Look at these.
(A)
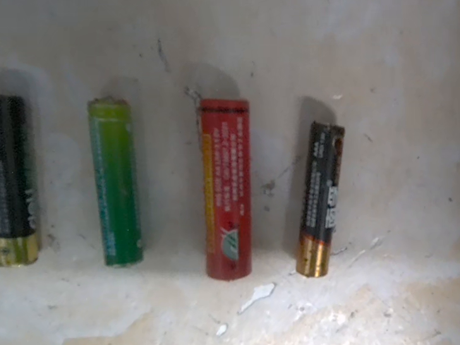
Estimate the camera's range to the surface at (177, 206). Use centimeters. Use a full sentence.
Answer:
Seen from the camera, the surface at (177, 206) lies at a depth of 13.6 cm.
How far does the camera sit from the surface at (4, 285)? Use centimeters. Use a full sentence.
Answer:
The range from the camera to the surface at (4, 285) is 14.6 cm.
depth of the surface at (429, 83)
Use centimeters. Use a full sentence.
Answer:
The surface at (429, 83) lies at roughly 12.0 cm from the camera.
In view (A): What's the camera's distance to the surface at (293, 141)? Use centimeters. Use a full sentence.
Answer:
The picture puts the surface at (293, 141) at a depth of 12.8 cm.
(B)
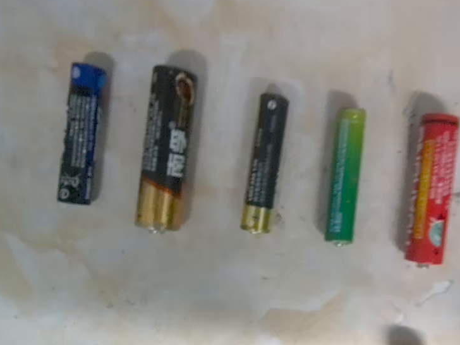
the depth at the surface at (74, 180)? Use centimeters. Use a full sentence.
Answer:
The distance between the camera and the surface at (74, 180) comes out to 15.5 cm.
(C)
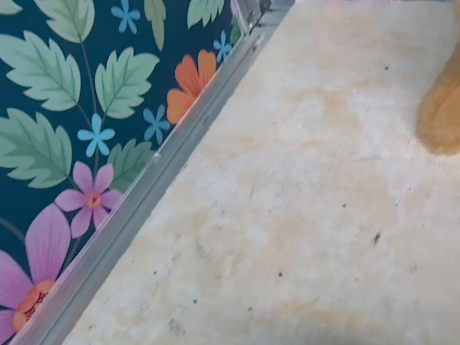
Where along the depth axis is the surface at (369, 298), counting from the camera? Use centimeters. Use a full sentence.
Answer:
From the viewpoint of this photo, the surface at (369, 298) is 22.2 cm away.
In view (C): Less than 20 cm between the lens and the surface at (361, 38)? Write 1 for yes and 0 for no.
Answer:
0
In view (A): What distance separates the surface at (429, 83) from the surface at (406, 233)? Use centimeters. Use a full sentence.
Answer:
The Euclidean distance from the surface at (429, 83) to the surface at (406, 233) measures 4.4 cm.
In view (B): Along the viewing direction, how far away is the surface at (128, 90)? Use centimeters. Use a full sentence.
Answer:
The camera is separated from the surface at (128, 90) by 16.2 cm.
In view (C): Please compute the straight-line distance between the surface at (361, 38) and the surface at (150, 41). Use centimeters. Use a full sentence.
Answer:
The surface at (361, 38) and the surface at (150, 41) are 19.9 cm apart.
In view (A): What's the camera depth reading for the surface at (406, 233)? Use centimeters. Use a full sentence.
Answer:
Relative to the camera, the surface at (406, 233) sits at a depth of 12.7 cm.
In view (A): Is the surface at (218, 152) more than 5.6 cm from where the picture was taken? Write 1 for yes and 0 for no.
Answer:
1
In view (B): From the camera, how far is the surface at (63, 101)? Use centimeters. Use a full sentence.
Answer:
The distance between the lens and the surface at (63, 101) is 16.6 cm.
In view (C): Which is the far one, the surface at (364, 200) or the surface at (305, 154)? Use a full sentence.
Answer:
Of the surface at (364, 200) and the surface at (305, 154), the one with the larger depth is the surface at (305, 154).
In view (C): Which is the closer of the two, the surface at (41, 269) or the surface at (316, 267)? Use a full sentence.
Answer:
Of the surface at (41, 269) and the surface at (316, 267), the lower depth value goes to the surface at (316, 267).
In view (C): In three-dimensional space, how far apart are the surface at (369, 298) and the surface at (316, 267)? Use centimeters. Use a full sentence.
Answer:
The straight-line distance between the surface at (369, 298) and the surface at (316, 267) is 3.9 cm.
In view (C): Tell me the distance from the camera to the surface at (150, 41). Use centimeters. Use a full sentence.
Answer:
The depth of the surface at (150, 41) is 45.0 cm.
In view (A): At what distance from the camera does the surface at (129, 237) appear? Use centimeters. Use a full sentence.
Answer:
The surface at (129, 237) appears at a camera distance of 13.0 cm.
